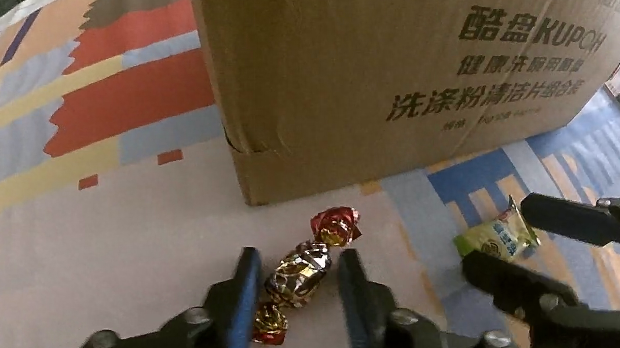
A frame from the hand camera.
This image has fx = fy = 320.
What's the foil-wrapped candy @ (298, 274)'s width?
1.6 cm
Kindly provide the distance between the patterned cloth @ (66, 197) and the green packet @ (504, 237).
22.1 cm
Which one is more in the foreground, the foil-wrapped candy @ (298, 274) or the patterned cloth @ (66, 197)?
the foil-wrapped candy
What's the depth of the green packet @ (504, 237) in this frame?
11.9 cm
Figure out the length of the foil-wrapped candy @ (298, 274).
2.8 cm
